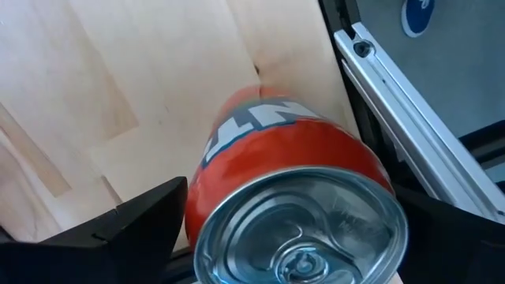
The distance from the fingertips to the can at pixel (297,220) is 4.1cm.
